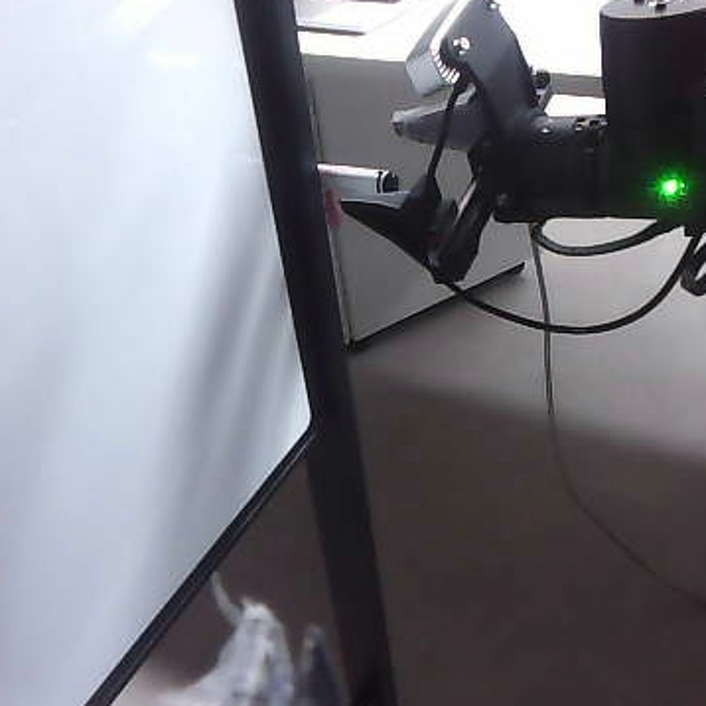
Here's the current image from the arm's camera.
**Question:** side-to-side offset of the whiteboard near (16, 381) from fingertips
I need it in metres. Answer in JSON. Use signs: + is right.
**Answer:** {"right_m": -0.146}

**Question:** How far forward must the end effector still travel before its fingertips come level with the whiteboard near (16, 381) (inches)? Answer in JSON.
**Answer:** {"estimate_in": 10.0}

